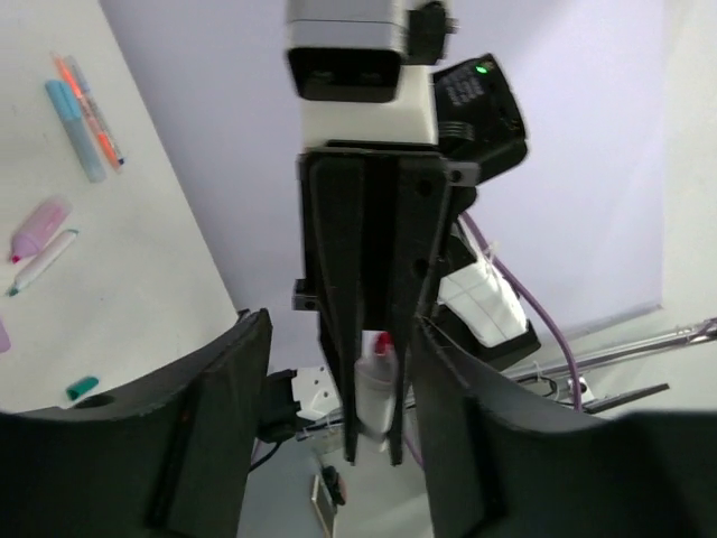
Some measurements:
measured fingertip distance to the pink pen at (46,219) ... 16.3 inches
